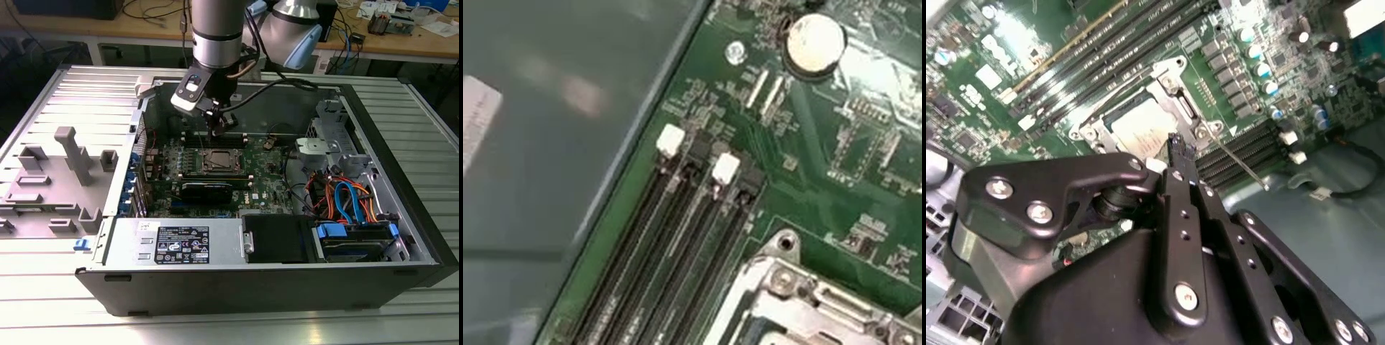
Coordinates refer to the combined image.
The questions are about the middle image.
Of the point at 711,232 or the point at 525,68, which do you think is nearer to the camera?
the point at 525,68

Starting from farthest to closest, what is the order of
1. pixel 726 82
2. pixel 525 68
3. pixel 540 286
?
pixel 726 82
pixel 540 286
pixel 525 68

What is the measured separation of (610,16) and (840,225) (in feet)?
0.350

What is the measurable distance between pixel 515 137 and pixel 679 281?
94 millimetres

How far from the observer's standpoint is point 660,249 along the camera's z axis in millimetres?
222

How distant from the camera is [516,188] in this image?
0.518 ft

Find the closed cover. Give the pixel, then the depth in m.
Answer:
(846, 319), 0.210 m

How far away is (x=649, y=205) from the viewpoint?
22.4cm

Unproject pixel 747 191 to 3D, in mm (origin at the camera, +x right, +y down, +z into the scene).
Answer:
(18, 6, 209)

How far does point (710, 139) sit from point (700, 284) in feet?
0.167

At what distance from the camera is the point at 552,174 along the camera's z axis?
0.177 meters

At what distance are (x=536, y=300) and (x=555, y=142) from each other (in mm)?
68

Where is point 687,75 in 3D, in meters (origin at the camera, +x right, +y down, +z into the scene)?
(-0.001, -0.034, 0.233)

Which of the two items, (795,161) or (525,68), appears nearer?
(525,68)

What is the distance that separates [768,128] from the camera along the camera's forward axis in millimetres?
227

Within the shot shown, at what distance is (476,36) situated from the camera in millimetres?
113

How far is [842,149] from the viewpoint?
22.4 cm

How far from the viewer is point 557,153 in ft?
0.566
